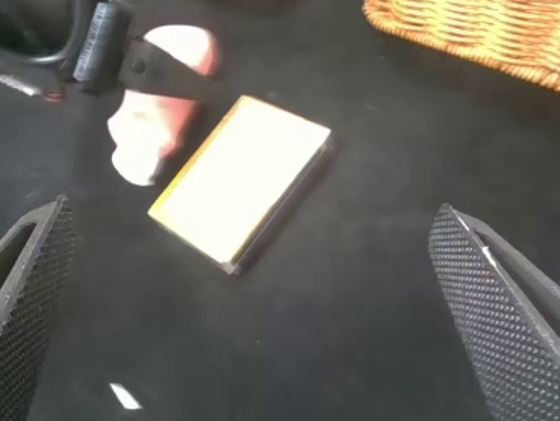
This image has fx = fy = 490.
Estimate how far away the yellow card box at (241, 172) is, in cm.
29.0
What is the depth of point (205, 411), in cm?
25.3
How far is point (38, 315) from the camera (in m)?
0.104
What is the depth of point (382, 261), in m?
0.251
